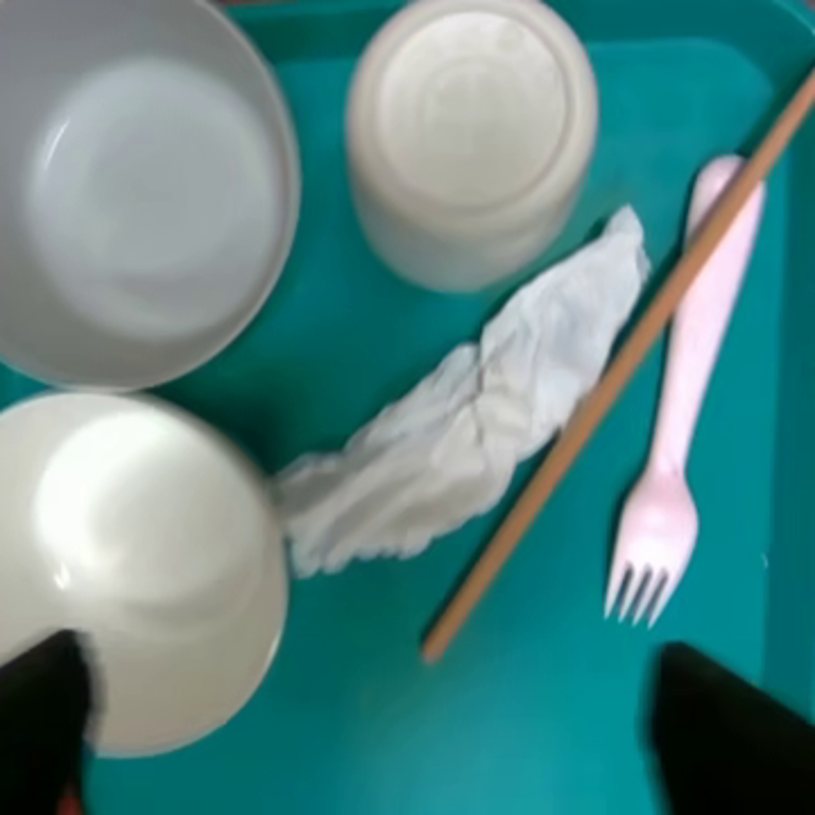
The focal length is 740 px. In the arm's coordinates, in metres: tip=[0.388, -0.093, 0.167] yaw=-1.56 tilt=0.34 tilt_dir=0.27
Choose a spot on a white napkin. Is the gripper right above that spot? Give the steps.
White napkin: pixel (379, 496)
Spot straight below the gripper: (414, 454)
Offset right in the image ≈ -0.011 m
Offset up in the image ≈ -0.015 m
Image right, in the arm's axes = (cos(yaw), sin(yaw)) = (cos(-1.56), sin(-1.56)) = (0.011, -1.000)
Image up, in the arm's axes = (-sin(yaw), cos(yaw)) = (1.000, 0.011)
Move = offset right · image right + offset up · image up = -0.011 · (0.011, -1.000) + (-0.015) · (1.000, 0.011) = (-0.015, 0.011) m
Target = tip + move = (0.388, -0.093) + (-0.015, 0.011) = (0.373, -0.082) m
Length of the move = √((-0.015)² + 0.011²) = 0.019 m
Lined up (within 0.02 m)? 0.019 < 0.02, so yes
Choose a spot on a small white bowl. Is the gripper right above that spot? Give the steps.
Small white bowl: pixel (103, 530)
Spot straight below the gripper: (414, 454)
Offset right in the image ≈ -0.114 m
Offset up in the image ≈ -0.034 m
Image right, in the arm's axes = (cos(yaw), sin(yaw)) = (cos(-1.56), sin(-1.56)) = (0.011, -1.000)
Image up, in the arm's axes = (-sin(yaw), cos(yaw)) = (1.000, 0.011)
Move = offset right · image right + offset up · image up = -0.114 · (0.011, -1.000) + (-0.034) · (1.000, 0.011) = (-0.035, 0.114) m
Target = tip + move = (0.388, -0.093) + (-0.035, 0.114) = (0.353, 0.021) m
Length of the move = √((-0.035)² + 0.114²) = 0.119 m
Lined up (within 0.02 m)? 0.119 ≥ 0.02, so no
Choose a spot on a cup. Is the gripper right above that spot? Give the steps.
Cup: pixel (474, 87)
Spot straight below the gripper: (414, 454)
Offset right in the image ≈ 0.015 m
Offset up in the image ≈ 0.095 m
Image right, in the arm's axes = (cos(yaw), sin(yaw)) = (cos(-1.56), sin(-1.56)) = (0.011, -1.000)
Image up, in the arm's axes = (-sin(yaw), cos(yaw)) = (1.000, 0.011)
Move = offset right · image right + offset up · image up = 0.015 · (0.011, -1.000) + 0.095 · (1.000, 0.011) = (0.095, -0.014) m
Target = tip + move = (0.388, -0.093) + (0.095, -0.014) = (0.483, -0.107) m
Length of the move = √(0.095² + (-0.014)²) = 0.096 m
Lined up (within 0.02 m)? 0.096 ≥ 0.02, so no
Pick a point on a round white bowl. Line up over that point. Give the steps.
Round white bowl: pixel (103, 179)
Spot straight below the gripper: (414, 454)
Offset right in the image ≈ -0.109 m
Offset up in the image ≈ 0.091 m
Image right, in the arm's axes = (cos(yaw), sin(yaw)) = (cos(-1.56), sin(-1.56)) = (0.011, -1.000)
Image up, in the arm's axes = (-sin(yaw), cos(yaw)) = (1.000, 0.011)
Move = offset right · image right + offset up · image up = -0.109 · (0.011, -1.000) + 0.091 · (1.000, 0.011) = (0.090, 0.110) m
Target = tip + move = (0.388, -0.093) + (0.090, 0.110) = (0.478, 0.017) m
Length of the move = √(0.090² + 0.110²) = 0.142 m
Lined up to begin with (within 0.02 m)? 0.142 ≥ 0.02, so no
